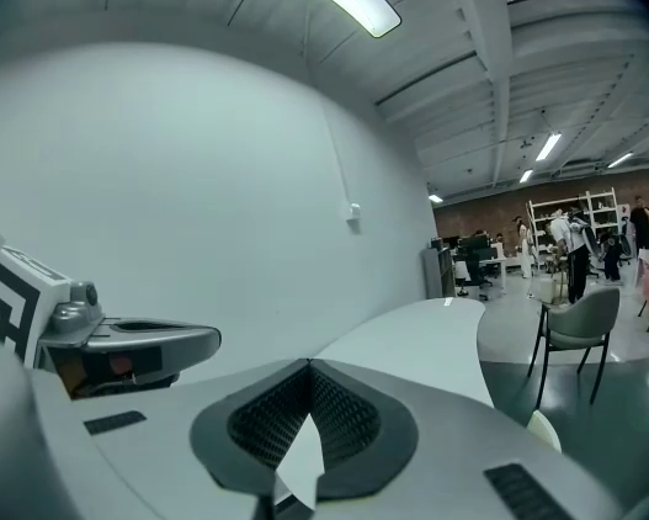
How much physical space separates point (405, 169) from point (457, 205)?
4.523m

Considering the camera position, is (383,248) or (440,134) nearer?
(383,248)

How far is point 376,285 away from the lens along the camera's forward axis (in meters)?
1.069

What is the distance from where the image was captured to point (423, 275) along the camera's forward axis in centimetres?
168.7

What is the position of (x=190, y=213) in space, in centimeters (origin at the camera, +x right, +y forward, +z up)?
(-38.0, 45.4, 13.6)

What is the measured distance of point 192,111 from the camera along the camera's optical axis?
459mm

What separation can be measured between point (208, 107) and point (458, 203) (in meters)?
6.352

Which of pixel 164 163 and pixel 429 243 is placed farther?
pixel 429 243

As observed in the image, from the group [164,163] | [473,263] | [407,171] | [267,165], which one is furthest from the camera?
[473,263]

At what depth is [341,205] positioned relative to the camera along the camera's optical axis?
93.3 cm

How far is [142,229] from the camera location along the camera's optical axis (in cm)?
35.9

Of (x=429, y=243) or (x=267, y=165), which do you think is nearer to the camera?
(x=267, y=165)

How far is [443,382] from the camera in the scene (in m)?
0.399

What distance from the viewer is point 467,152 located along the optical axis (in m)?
2.665

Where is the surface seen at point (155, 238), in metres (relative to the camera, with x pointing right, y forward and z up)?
(-0.440, 0.383, 0.062)

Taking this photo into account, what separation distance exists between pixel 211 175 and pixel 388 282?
3.610 ft

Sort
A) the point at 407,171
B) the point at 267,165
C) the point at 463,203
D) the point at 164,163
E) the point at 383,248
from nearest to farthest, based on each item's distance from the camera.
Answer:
the point at 164,163 → the point at 267,165 → the point at 383,248 → the point at 407,171 → the point at 463,203

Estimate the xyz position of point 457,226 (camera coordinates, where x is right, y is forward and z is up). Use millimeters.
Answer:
(3950, 4949, 1025)

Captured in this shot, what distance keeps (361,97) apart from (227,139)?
1.479 metres

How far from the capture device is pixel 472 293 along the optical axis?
1.820 meters

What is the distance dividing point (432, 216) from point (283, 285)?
7.723 ft

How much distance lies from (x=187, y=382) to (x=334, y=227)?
813mm

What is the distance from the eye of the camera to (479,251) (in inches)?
128.89
